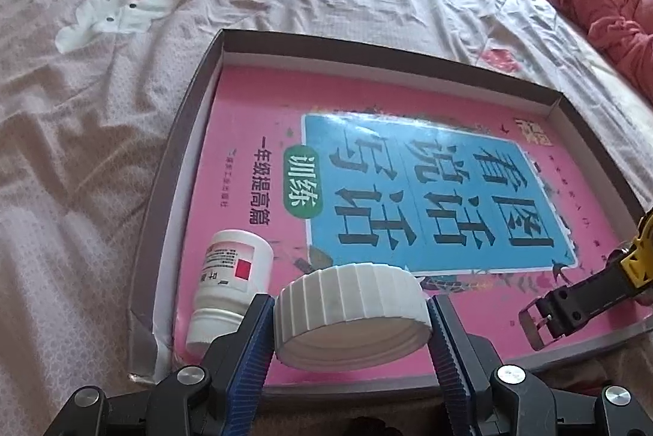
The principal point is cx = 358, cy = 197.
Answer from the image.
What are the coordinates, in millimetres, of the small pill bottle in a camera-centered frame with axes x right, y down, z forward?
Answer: (-43, 26, 121)
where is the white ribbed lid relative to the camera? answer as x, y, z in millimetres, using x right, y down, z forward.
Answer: (-1, 26, 91)
